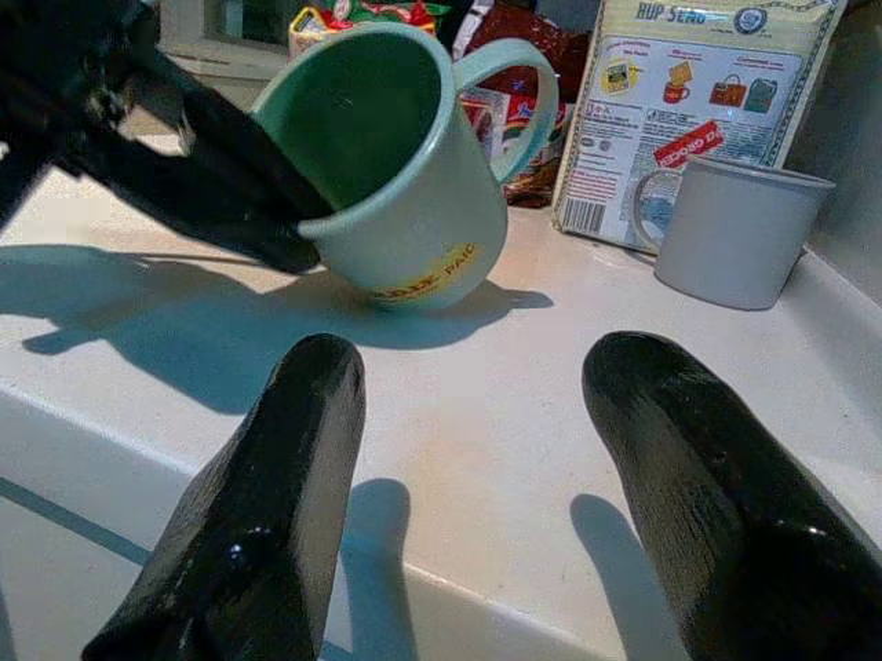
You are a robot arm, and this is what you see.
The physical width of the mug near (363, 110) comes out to 10.0 cm.
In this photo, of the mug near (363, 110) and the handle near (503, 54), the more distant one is the mug.
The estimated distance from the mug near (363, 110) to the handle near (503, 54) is 6.8 cm.
